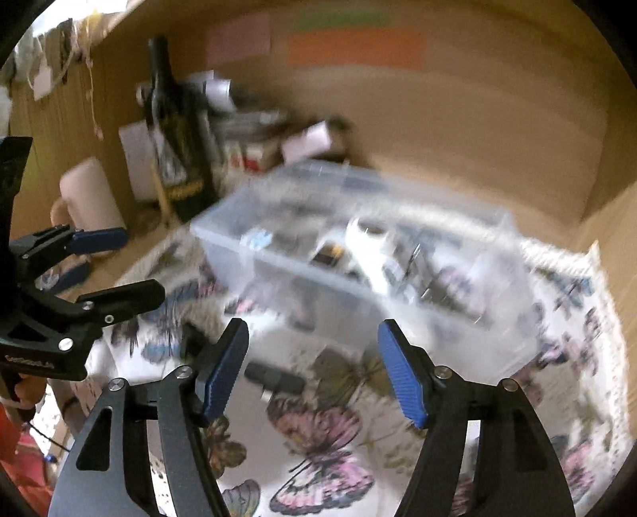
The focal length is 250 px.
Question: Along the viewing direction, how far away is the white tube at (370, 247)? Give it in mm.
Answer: 215 mm.

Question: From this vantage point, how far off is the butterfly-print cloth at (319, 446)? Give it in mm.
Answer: 125 mm.

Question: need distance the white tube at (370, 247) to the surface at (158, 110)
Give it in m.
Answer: 0.308 m.

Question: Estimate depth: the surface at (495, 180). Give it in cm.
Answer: 27.5 cm.

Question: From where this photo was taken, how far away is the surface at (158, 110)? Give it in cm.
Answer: 22.2 cm.

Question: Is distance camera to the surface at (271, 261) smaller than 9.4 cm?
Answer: No.

